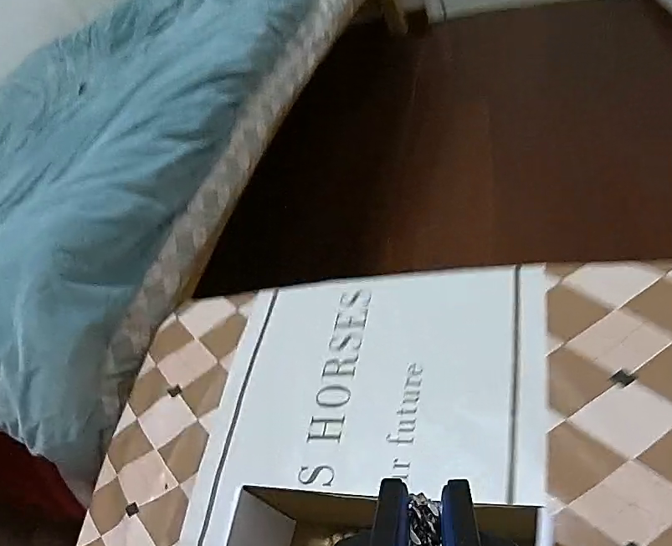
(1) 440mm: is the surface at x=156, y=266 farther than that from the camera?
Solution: Yes.
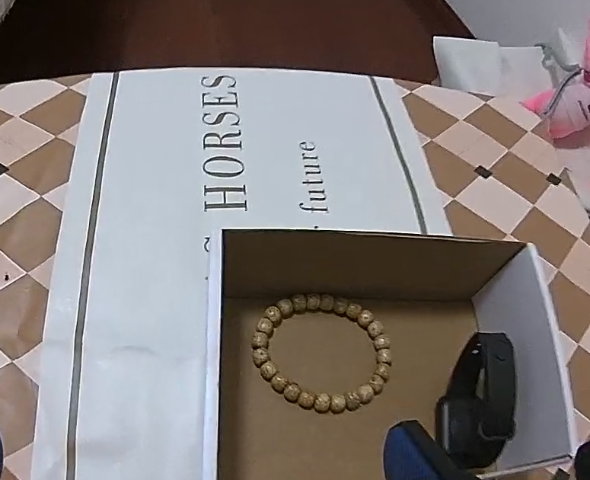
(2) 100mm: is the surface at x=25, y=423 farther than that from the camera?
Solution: Yes.
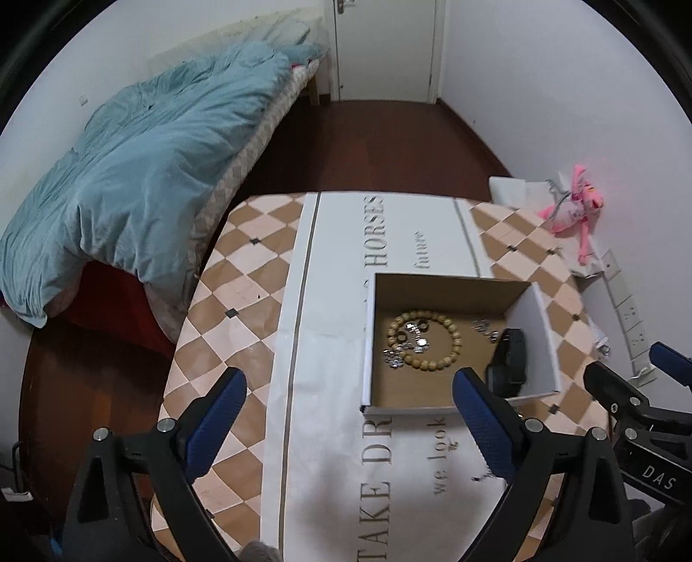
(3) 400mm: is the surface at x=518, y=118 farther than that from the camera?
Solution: Yes.
